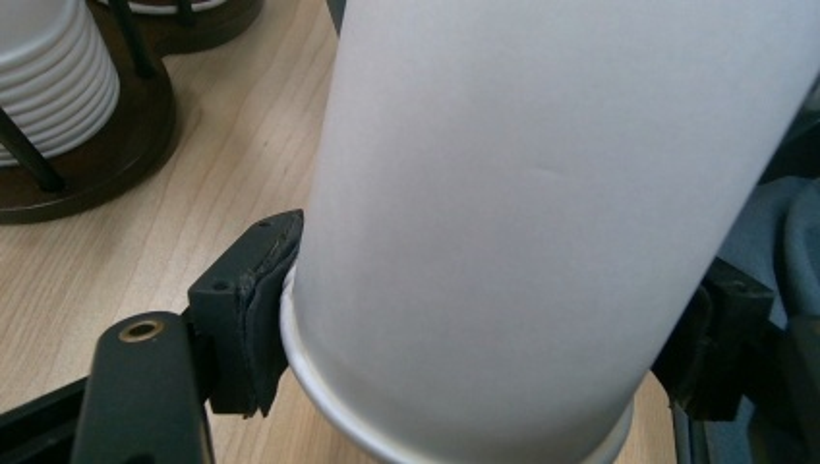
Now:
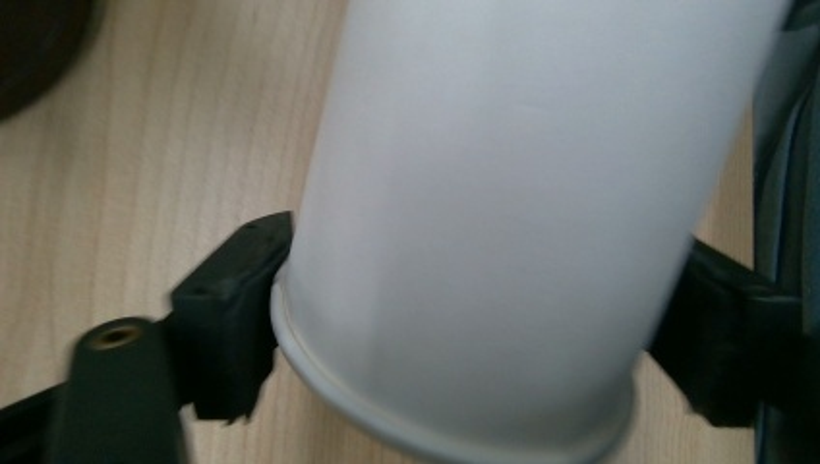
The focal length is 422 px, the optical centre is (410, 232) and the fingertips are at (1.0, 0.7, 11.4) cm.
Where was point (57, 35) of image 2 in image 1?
[136, 162]
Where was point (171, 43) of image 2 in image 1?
[215, 180]
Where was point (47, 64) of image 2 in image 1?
[120, 180]
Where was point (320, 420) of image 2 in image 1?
out of view
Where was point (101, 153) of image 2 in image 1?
[137, 253]
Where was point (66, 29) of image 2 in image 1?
[144, 159]
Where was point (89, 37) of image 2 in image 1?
[157, 166]
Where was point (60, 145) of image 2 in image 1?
[105, 242]
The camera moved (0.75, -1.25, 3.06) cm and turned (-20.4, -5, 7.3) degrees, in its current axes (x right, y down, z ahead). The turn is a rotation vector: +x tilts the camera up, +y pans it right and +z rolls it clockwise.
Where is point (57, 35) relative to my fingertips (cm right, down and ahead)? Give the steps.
Match in image 1: (136, 162)
Lens distortion: small
Corrected for the turn = (136, 162) rotated by (20.4, 5, -7.3) degrees = (142, 38)
Parallax in x = 142 - 57 = 85 px
Pixels from centre = 142 - 410 = -268 px
Depth = (focal length * move right - pixels from centre * move ahead) / parallax = (422 * 0.75 - (-268) * 3.06) / 85 = (316.5 - (-820.08)) / 85 = 1136.58 / 85 = 13.4 cm
Right of the camera = (x - centre x) * depth / focal length = (57 - 410) * 13.4 / 422 = -11.2 cm
Down from the camera = (y - centre y) * depth / focal length = (35 - 232) * 13.4 / 422 = -6.3 cm
From the fingertips = (right, down, depth) - fingertips = (-11.2, -6.3, 13.4) - (1.0, 0.7, 11.4) = (-12.2, -7.0, 2.0) cm
Is that point where the fingertips would close? no
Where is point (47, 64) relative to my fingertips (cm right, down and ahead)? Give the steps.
Match in image 1: (120, 180)
Lens distortion: small
Corrected for the turn = (120, 180) rotated by (20.4, 5, -7.3) degrees = (133, 60)
Parallax in x = 133 - 47 = 86 px
Pixels from centre = 133 - 410 = -277 px
Depth = (focal length * move right - pixels from centre * move ahead) / parallax = (422 * 0.75 - (-277) * 3.06) / 86 = (316.5 - (-847.62)) / 86 = 1164.12 / 86 = 13.5 cm
Right of the camera = (x - centre x) * depth / focal length = (47 - 410) * 13.5 / 422 = -11.6 cm
Down from the camera = (y - centre y) * depth / focal length = (64 - 232) * 13.5 / 422 = -5.4 cm
From the fingertips = (right, down, depth) - fingertips = (-11.6, -5.4, 13.5) - (1.0, 0.7, 11.4) = (-12.6, -6.1, 2.1) cm
Is that point where the fingertips would close? no
